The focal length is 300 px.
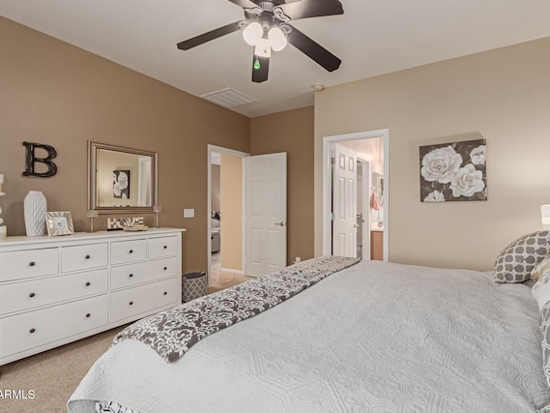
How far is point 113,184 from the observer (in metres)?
3.19

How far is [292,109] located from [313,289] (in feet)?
11.9

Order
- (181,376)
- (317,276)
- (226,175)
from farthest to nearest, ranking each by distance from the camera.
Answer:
(226,175) → (317,276) → (181,376)

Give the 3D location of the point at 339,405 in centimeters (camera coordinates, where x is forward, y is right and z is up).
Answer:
(72, 16, -48)

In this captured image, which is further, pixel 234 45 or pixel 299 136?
pixel 299 136

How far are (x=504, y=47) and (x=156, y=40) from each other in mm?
3291

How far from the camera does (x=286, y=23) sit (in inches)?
74.8

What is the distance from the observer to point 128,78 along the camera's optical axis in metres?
3.30

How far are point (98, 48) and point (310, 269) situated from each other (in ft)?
9.59

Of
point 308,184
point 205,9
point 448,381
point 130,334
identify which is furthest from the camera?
point 308,184

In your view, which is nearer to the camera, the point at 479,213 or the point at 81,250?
the point at 81,250

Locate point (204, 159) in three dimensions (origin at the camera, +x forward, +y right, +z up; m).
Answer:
(4.26, -1.01, 0.68)

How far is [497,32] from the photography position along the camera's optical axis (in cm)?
261

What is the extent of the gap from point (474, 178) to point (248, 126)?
11.2ft

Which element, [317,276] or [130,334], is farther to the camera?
[317,276]

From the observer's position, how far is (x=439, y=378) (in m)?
0.80

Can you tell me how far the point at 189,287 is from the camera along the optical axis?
3.58m

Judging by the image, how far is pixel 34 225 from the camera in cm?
245

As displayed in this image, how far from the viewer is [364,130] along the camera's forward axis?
3.55 m

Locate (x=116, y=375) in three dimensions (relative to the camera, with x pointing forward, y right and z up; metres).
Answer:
(1.06, -0.56, -0.60)

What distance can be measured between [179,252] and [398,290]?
2.44 m

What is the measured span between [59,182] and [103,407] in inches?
93.1

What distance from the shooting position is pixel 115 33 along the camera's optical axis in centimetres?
265
